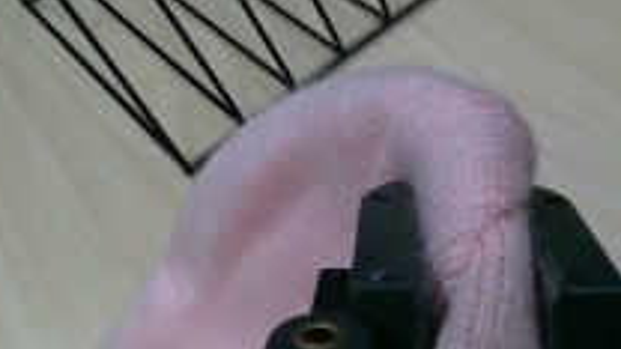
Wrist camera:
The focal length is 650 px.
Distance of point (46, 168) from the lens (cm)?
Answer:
32.9 cm.
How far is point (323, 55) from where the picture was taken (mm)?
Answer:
331 mm.
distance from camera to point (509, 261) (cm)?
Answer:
8.3 cm.
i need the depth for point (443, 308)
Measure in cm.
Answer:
8.1 cm.
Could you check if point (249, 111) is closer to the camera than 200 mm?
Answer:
Nope.
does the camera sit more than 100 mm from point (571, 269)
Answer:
Nope.
